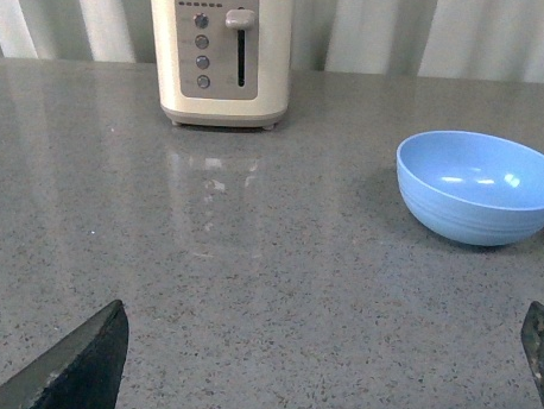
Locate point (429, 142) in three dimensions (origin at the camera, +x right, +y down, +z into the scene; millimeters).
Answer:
(142, -56, 428)

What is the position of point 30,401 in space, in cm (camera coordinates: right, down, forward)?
(-3.5, 2.9, 6.8)

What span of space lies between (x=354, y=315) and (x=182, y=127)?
1.137ft

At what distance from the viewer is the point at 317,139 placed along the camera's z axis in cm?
55.0

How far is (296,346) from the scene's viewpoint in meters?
0.284

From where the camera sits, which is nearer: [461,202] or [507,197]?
[461,202]

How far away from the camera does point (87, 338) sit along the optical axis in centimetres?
8.4

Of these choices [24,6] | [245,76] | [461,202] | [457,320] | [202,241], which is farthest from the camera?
[24,6]

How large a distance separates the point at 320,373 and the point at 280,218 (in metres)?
0.163

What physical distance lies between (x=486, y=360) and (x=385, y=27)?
61.3 cm

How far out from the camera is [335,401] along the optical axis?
252 millimetres

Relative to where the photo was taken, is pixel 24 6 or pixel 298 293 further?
pixel 24 6

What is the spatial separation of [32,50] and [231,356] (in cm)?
72.9

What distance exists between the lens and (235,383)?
0.854 ft

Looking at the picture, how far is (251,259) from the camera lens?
0.355 meters

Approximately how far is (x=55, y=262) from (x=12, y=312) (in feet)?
0.172

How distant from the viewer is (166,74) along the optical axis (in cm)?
52.4

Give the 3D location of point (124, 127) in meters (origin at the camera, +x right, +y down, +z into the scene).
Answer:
(-0.175, -0.090, 0.565)

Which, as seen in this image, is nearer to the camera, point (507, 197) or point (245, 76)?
point (507, 197)

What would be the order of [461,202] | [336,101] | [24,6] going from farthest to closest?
1. [24,6]
2. [336,101]
3. [461,202]

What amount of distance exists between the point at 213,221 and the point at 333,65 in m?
0.490

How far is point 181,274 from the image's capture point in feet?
1.111

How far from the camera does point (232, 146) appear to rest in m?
0.526
